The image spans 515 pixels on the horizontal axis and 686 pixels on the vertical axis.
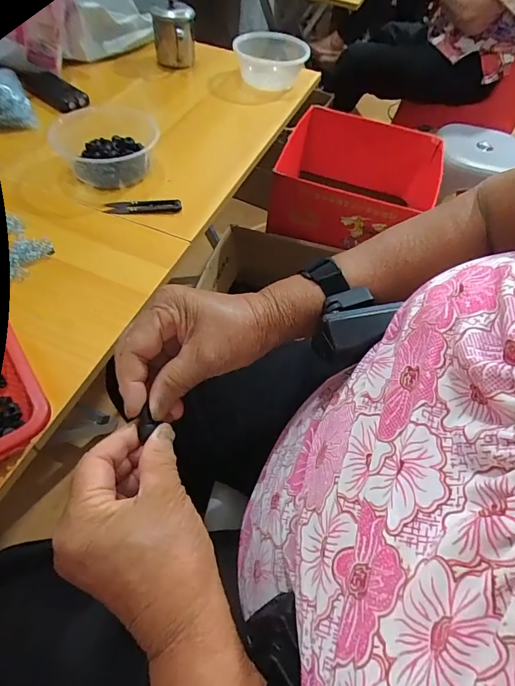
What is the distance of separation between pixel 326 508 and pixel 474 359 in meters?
0.11

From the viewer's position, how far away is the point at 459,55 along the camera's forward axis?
3.943ft

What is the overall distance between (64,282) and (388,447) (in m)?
0.41

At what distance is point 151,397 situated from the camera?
270 mm

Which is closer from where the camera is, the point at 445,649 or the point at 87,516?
the point at 445,649

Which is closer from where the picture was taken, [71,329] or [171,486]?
[171,486]

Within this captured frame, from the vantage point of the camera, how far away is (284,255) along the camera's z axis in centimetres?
99.0

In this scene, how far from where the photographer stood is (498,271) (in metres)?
0.20

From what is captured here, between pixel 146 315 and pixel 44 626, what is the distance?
26.0 cm

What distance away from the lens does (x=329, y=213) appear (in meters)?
0.90

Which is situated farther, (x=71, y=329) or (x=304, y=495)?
(x=71, y=329)

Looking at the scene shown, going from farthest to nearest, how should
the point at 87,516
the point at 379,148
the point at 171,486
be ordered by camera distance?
the point at 379,148
the point at 171,486
the point at 87,516

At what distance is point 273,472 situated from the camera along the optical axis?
31.5 cm

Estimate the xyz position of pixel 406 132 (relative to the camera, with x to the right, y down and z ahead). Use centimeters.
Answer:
(38.2, -54.0, 102.3)

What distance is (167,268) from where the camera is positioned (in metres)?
0.49

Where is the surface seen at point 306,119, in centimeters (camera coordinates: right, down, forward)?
(13.1, -60.1, 106.9)

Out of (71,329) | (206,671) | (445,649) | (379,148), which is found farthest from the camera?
(379,148)

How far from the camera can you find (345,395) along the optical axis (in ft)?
0.85

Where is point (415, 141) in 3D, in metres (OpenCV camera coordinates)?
(0.414, -0.527, 1.043)

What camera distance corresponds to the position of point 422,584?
0.473 feet

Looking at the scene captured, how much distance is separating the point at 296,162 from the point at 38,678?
1.18 meters

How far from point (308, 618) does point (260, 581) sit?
0.08 meters

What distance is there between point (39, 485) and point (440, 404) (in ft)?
2.79
